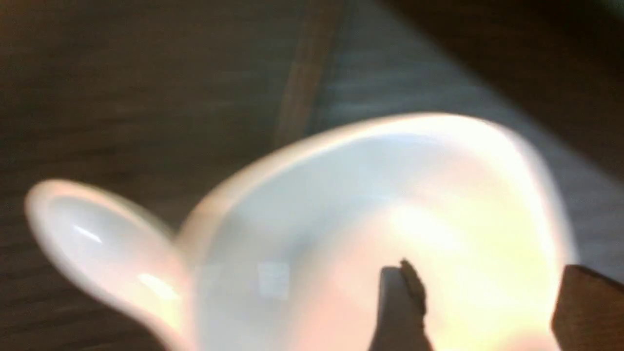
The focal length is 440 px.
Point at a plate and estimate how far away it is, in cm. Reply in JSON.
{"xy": [390, 195], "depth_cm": 18.2}
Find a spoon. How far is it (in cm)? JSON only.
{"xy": [97, 239], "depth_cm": 18.7}
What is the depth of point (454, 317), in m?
0.181
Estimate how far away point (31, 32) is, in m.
0.192
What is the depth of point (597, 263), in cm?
18.1
